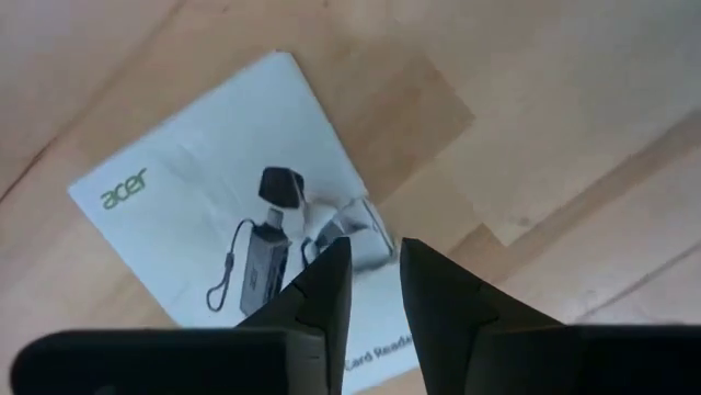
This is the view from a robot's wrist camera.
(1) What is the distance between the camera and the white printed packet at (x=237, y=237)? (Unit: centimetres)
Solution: 12.0 cm.
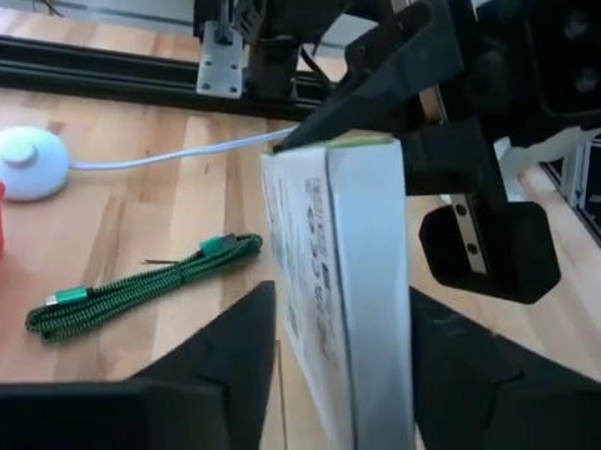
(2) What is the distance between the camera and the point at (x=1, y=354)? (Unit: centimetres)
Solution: 24.6 cm.
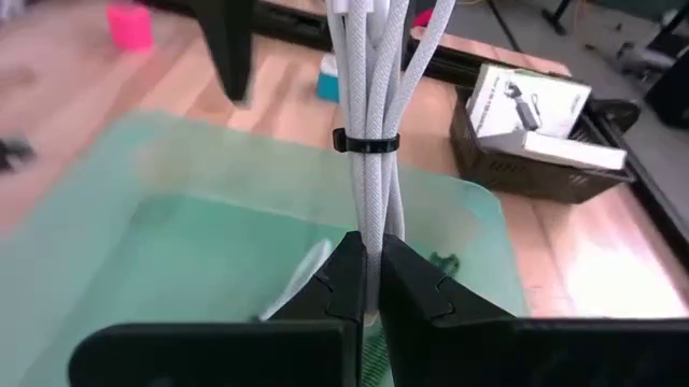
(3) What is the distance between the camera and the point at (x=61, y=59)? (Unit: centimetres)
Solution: 35.1 cm.
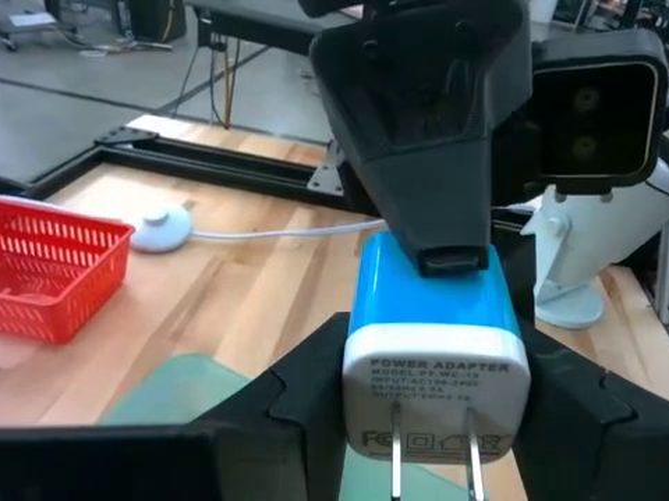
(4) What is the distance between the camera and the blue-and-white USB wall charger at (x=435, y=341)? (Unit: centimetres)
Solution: 7.1 cm.
